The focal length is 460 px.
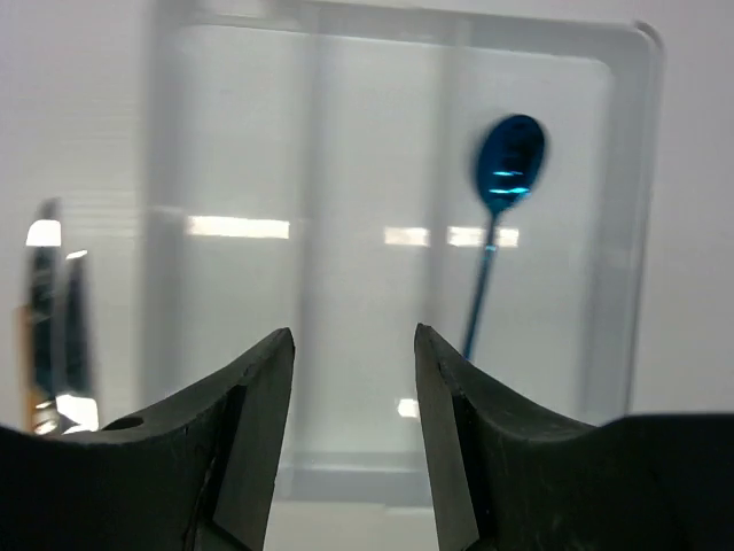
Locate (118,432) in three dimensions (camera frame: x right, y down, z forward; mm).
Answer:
(-38, 23, 67)

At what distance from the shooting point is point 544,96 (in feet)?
0.85

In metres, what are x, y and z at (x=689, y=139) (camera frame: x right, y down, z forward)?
(0.193, -0.084, 0.269)

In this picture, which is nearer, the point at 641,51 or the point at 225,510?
the point at 225,510

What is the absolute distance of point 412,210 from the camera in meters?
0.26

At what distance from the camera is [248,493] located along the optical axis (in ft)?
0.31

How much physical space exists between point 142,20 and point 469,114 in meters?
0.19

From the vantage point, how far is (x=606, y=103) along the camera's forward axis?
0.26 m

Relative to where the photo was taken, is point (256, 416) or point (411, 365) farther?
point (411, 365)

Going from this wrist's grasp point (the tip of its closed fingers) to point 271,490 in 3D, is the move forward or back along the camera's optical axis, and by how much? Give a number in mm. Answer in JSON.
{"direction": "back", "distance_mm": 33}

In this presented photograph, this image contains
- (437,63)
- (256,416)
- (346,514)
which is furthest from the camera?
(346,514)

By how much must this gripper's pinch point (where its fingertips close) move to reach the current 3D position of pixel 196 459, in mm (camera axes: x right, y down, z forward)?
(-21, 8, -82)

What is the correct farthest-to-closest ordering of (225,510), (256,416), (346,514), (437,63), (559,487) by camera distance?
(346,514) → (437,63) → (256,416) → (225,510) → (559,487)

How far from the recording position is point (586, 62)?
261mm

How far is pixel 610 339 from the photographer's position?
27.7 cm

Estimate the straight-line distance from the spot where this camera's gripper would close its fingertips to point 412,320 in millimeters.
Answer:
125

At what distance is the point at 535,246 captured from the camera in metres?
0.27

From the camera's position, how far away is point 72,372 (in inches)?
10.39

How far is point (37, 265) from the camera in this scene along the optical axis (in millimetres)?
257

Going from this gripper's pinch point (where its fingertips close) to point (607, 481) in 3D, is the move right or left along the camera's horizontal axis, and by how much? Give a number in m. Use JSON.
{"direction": "right", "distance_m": 0.024}

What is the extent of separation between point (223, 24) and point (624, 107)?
0.23 metres

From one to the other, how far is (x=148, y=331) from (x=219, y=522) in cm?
21.4

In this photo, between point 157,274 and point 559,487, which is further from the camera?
point 157,274

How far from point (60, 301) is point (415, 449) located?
0.745 ft

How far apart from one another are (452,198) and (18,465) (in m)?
0.25

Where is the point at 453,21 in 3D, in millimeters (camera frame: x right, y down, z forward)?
(46, -141, 247)

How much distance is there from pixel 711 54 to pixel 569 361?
0.20 m
